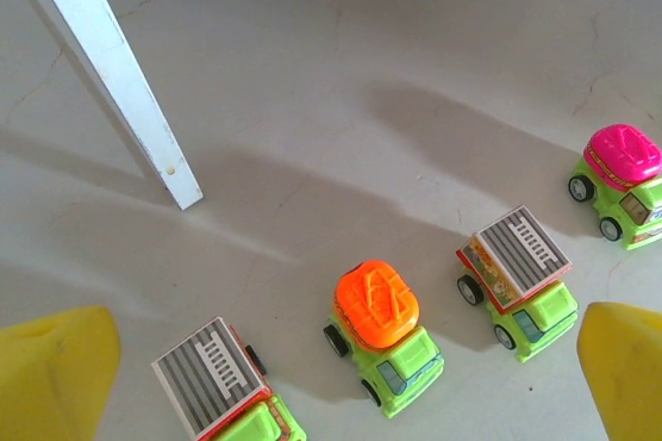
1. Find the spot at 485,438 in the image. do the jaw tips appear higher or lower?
higher
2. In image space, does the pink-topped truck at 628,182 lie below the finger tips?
no
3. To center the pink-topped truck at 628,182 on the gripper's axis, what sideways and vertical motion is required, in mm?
right: 124, then down: 27
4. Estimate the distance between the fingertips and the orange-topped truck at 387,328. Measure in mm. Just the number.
72
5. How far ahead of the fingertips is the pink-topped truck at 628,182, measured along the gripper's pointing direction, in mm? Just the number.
109
